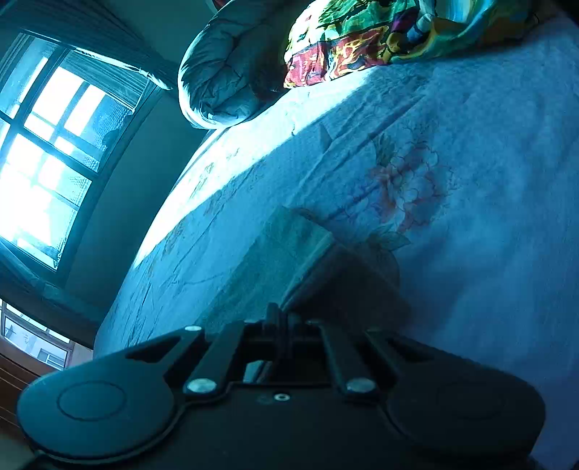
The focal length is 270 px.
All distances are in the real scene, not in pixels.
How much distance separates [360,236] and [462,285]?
0.083m

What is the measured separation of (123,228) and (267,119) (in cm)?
148.0

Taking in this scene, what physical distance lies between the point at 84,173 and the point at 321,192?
6.127ft

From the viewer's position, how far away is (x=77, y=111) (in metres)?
1.957

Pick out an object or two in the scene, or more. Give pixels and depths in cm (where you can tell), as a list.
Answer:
- flowered bedsheet [452, 203]: 13.6 cm
- window [43, 145]
- bright patterned blanket [380, 40]
- rolled grey duvet [224, 69]: 55.6 cm

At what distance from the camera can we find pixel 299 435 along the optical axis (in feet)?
0.140

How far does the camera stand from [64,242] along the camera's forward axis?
151.1cm

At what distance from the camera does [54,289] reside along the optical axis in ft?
4.563

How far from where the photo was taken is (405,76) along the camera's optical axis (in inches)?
8.92

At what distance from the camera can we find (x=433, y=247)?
0.135 metres

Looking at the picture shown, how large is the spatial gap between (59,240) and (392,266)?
2.303 m

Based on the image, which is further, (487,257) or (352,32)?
(352,32)

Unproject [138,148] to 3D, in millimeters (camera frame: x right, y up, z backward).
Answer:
(-931, 632, -1466)

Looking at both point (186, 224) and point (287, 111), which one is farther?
point (186, 224)

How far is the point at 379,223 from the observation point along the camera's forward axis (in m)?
0.175

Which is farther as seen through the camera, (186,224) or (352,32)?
(186,224)

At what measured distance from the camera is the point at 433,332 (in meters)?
0.113

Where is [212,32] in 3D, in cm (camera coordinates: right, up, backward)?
(-17.8, 53.4, -49.7)
